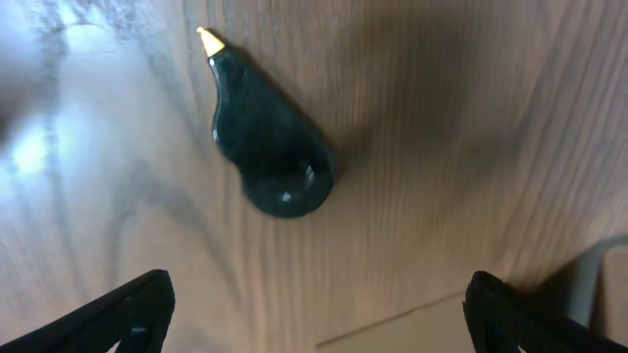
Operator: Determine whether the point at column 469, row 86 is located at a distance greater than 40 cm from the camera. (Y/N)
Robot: N.
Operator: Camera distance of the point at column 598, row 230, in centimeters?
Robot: 24.9 cm.
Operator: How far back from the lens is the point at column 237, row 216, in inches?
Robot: 7.0 in.
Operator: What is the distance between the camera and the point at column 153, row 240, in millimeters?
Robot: 172 mm.
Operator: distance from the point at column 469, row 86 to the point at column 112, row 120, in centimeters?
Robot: 18.3 cm.
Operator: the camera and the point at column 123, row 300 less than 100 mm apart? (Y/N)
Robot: Y.
